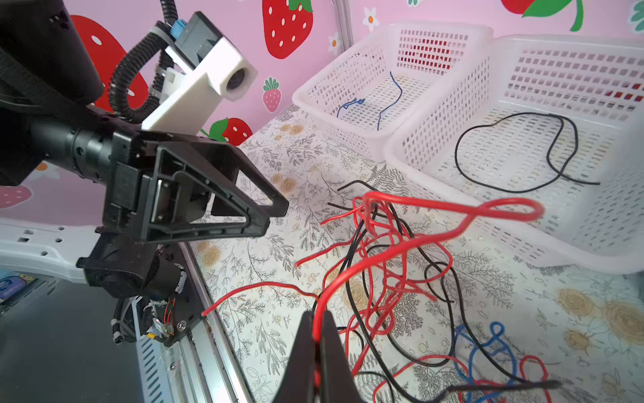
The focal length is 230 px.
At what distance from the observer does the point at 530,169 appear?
35.5 centimetres

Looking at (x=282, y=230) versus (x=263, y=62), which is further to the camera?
(x=263, y=62)

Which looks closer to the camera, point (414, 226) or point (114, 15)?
point (414, 226)

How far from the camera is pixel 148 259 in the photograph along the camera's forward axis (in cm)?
33.8

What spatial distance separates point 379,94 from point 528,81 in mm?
288

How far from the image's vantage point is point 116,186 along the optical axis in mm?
141

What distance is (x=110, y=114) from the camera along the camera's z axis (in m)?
0.174

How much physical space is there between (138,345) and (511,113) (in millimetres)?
771

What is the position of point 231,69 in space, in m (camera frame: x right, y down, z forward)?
(-0.056, -0.077, 0.145)

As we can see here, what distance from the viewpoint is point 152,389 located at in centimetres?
33.1

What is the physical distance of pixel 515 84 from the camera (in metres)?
0.422

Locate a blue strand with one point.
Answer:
[472,357]

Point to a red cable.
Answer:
(400, 248)

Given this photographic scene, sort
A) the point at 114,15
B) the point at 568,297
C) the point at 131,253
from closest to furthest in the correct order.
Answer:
the point at 568,297, the point at 131,253, the point at 114,15

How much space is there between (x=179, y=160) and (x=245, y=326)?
29.6 centimetres

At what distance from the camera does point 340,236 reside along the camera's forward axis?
1.283ft

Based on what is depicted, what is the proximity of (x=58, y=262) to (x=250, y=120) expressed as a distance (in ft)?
1.748

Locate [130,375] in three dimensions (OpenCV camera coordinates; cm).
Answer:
(-29.3, 26.0, 35.2)

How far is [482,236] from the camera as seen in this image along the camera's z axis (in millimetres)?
326
